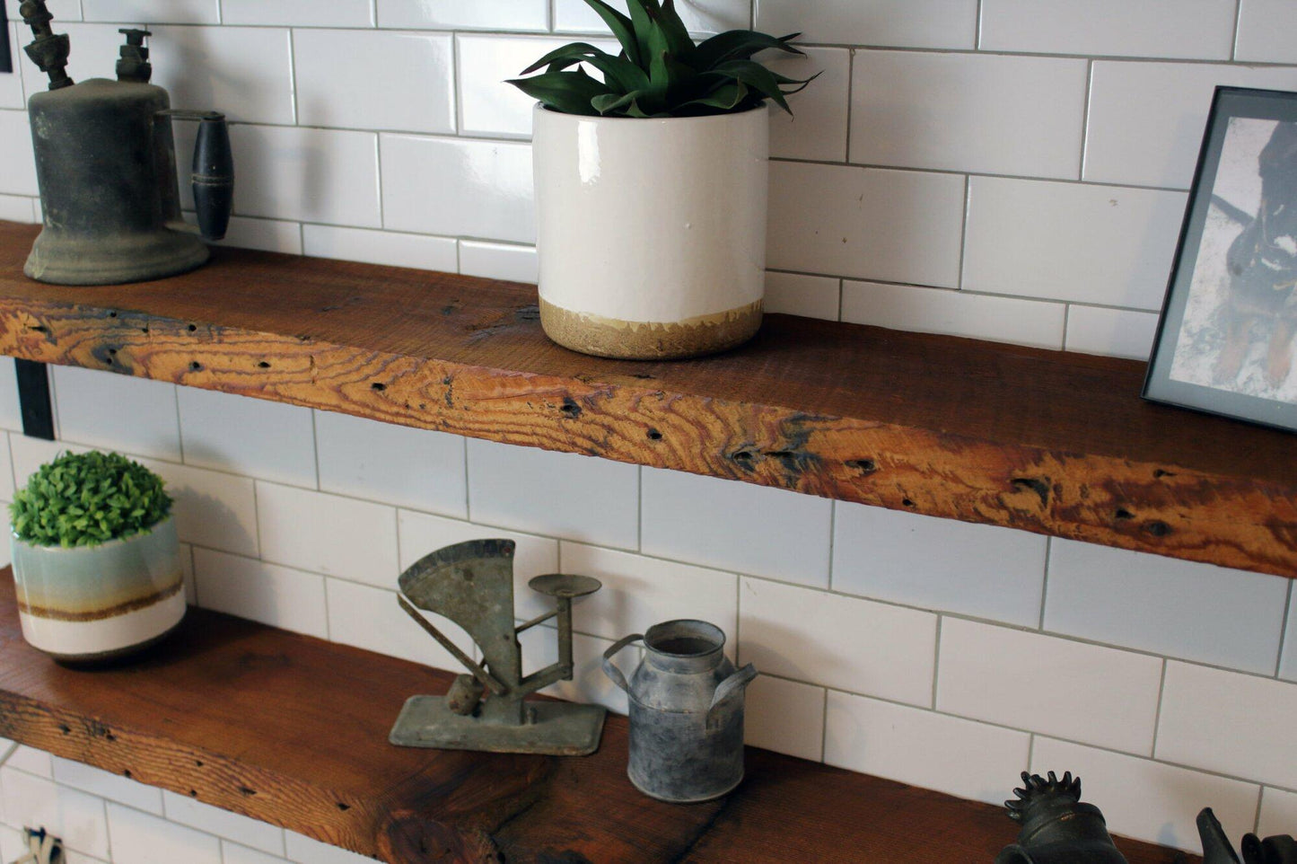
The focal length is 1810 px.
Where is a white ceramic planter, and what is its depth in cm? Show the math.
Pixel: (650, 233)
Edges: (644, 357), (655, 121)
Size in pixels = sqrt((655 - 644)^2 + (357 - 121)^2) = 236 px
Physical size: about 13.5 cm
Depth = focal length * physical size / size in pixels = 1810 * 13.5 / 236 = 103.5 cm
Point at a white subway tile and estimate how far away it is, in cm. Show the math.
Pixel: (968, 113)
Edges: (851, 108), (1082, 119)
Size in pixels = sqrt((1082 - 851)^2 + (119 - 108)^2) = 231 px
Physical size: about 13.8 cm
Depth = focal length * physical size / size in pixels = 1810 * 13.8 / 231 = 108.1 cm
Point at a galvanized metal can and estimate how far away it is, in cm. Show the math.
Pixel: (684, 712)
Edges: (676, 621), (691, 800)
Size in pixels = sqrt((691 - 676)^2 + (800 - 621)^2) = 180 px
Physical size: about 11.6 cm
Depth = focal length * physical size / size in pixels = 1810 * 11.6 / 180 = 116.6 cm
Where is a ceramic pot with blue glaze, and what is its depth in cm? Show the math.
Pixel: (100, 595)
Edges: (18, 609), (183, 578)
Size in pixels = sqrt((183 - 18)^2 + (609 - 578)^2) = 168 px
Physical size: about 12.1 cm
Depth = focal length * physical size / size in pixels = 1810 * 12.1 / 168 = 130.4 cm
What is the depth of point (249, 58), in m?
1.262
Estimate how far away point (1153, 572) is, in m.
1.093
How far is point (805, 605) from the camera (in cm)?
118.9
